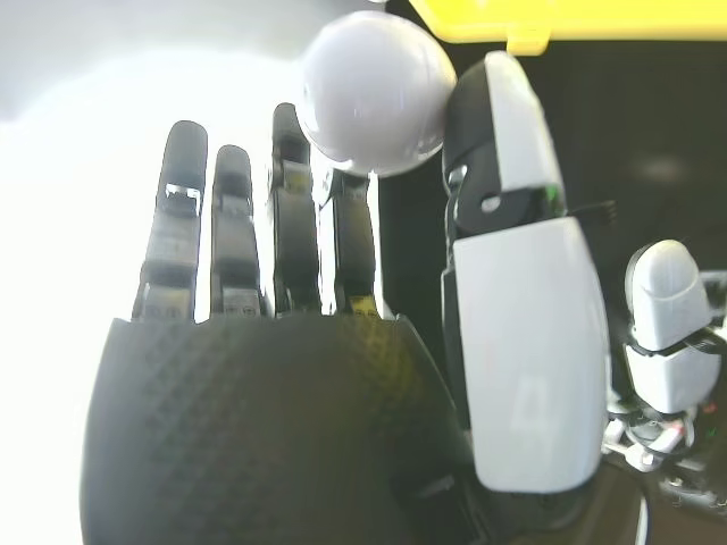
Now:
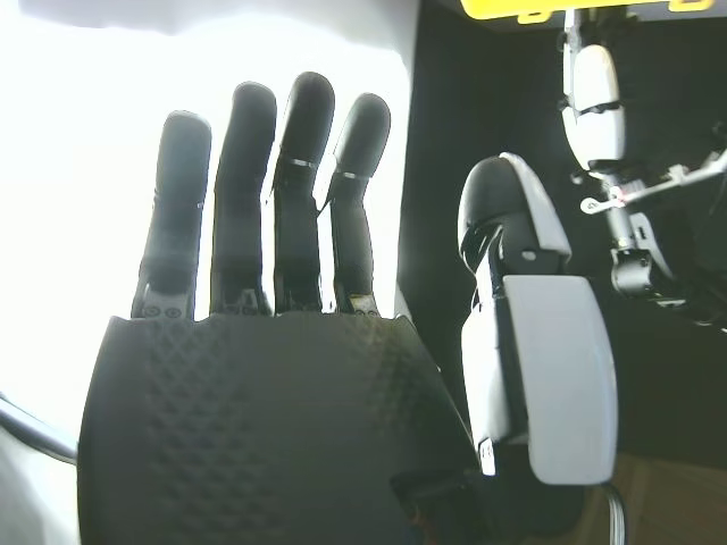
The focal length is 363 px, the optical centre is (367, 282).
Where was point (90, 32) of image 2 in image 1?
out of view
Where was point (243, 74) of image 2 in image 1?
[134, 145]
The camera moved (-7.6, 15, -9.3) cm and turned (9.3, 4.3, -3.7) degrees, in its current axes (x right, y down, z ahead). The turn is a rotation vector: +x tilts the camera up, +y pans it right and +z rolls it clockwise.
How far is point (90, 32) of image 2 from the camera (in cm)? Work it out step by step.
Match in image 1: out of view, so can't triangulate
Estimated depth ≈ 27.6 cm
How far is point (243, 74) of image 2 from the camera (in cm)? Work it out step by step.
Match in image 1: (134, 145)
Lens distortion: too large to triangulate
Estimated depth ≈ 38.9 cm
